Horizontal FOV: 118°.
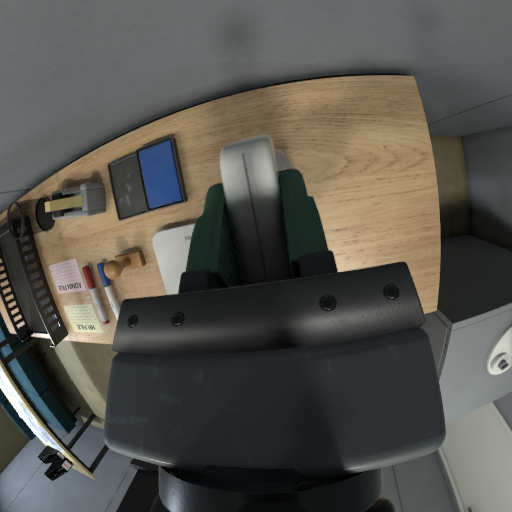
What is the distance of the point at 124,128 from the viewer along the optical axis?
361 mm

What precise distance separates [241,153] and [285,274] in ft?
0.185

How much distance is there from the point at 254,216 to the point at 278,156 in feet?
0.494

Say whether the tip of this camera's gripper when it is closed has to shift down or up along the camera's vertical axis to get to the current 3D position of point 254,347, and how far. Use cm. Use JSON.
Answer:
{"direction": "down", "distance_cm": 5.1}

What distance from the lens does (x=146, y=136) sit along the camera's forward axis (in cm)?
35.8

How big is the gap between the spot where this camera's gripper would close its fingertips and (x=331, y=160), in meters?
0.259

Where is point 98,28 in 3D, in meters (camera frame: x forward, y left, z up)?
(0.111, 0.129, 0.187)

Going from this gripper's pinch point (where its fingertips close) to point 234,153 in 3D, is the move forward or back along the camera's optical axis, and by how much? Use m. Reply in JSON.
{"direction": "back", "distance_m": 0.027}

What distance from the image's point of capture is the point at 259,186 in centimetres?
10.1

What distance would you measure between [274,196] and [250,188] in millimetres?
11

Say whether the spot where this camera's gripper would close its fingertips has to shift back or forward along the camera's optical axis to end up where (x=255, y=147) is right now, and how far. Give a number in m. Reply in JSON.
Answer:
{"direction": "back", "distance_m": 0.028}

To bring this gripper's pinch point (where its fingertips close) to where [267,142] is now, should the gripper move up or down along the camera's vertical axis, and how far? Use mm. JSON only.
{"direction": "up", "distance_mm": 22}

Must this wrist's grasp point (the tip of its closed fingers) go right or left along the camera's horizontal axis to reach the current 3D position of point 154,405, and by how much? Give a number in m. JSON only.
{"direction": "left", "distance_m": 0.030}

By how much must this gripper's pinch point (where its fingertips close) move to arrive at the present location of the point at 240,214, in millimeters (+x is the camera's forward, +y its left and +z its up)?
(-23, 9, -10)

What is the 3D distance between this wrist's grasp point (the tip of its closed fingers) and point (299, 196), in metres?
0.035

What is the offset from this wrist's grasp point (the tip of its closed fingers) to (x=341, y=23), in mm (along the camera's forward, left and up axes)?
(41, -89, 220)

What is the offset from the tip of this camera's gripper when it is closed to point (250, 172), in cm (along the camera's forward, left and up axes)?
(-2.8, 0.5, 0.8)

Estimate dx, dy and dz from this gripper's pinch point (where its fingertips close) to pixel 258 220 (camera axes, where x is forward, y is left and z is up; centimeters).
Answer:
(-2.4, 0.1, -1.2)

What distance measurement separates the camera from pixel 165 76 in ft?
0.777

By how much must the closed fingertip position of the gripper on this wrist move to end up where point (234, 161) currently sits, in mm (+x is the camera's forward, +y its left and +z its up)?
(-28, 12, 13)
